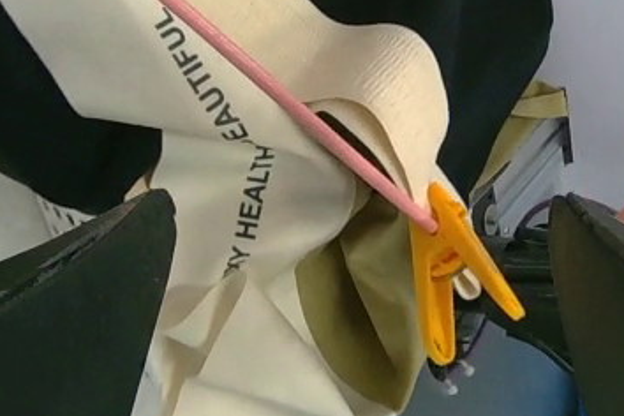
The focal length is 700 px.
Approach-axis distance from fingertips to the orange clip, please. Answer in millimeters. Roughly is fine. Format: JSON
Answer:
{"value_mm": 19}
Is the orange clip leftwards compared to the claw? Format: JSON
Answer:
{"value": false}
